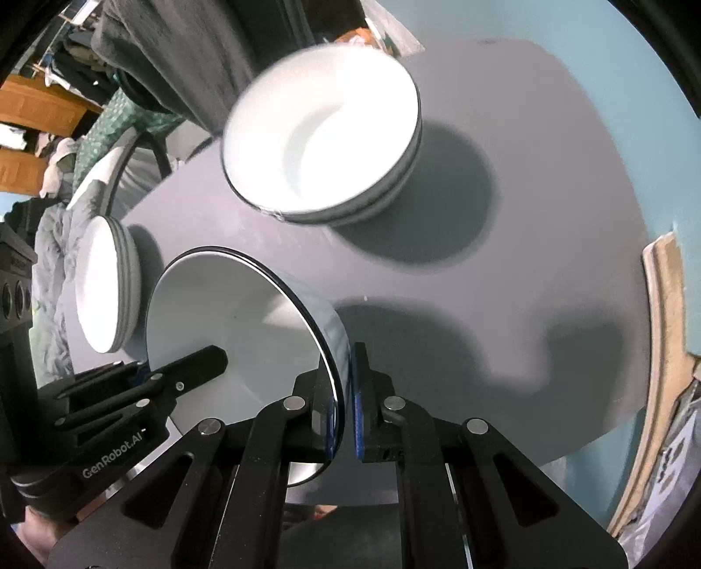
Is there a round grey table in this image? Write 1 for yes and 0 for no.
1
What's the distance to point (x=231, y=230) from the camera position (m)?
0.226 meters
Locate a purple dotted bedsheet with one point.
The camera can't see the purple dotted bedsheet from here.
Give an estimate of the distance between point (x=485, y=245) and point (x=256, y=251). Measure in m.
0.178 meters
